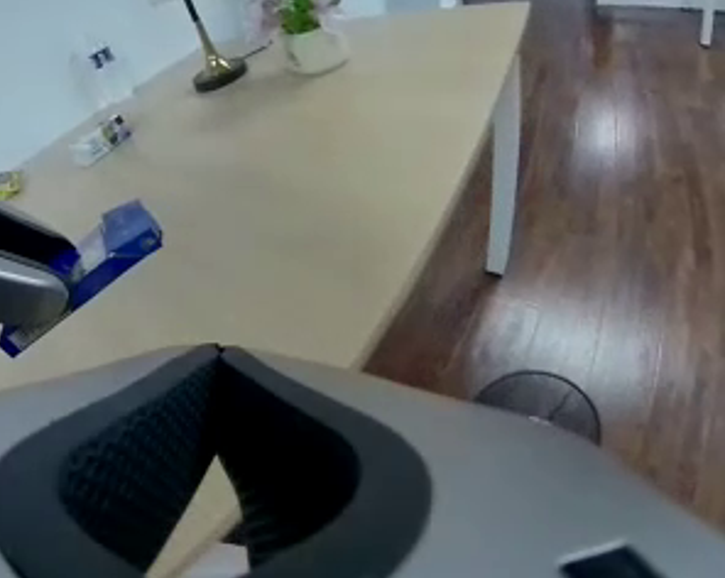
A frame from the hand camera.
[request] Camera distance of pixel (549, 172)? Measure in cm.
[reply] 139.5
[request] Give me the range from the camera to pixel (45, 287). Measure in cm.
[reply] 12.3
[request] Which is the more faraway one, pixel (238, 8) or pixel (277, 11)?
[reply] pixel (238, 8)
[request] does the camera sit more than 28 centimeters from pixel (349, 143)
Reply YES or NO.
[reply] YES
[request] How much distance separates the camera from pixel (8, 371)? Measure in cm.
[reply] 26.3
